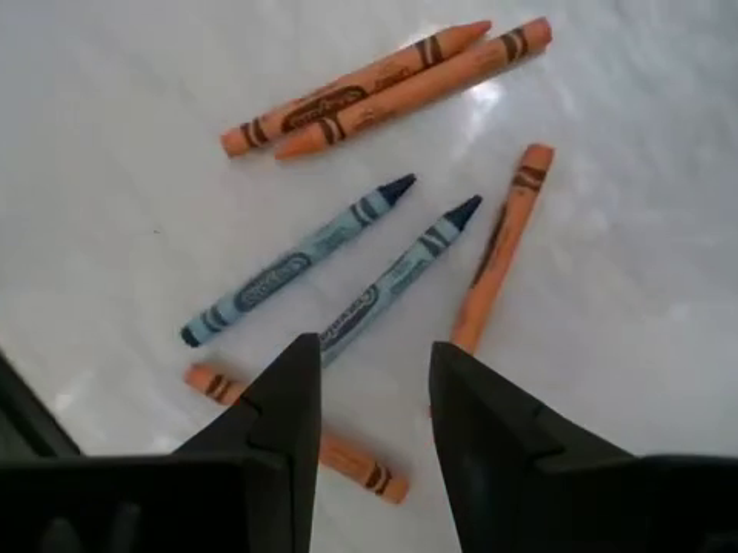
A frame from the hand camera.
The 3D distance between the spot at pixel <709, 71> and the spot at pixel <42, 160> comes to 22.3 cm.
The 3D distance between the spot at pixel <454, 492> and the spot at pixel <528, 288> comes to 8.9 cm.
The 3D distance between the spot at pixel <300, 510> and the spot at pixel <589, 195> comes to 13.1 cm.
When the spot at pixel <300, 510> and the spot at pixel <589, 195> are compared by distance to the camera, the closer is the spot at pixel <300, 510>.
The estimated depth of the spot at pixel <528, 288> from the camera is 16.4 cm.
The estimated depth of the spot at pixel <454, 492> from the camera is 9.0 cm.
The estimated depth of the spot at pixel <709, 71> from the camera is 15.7 cm.
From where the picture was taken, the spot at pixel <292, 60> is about 16.5 cm away.
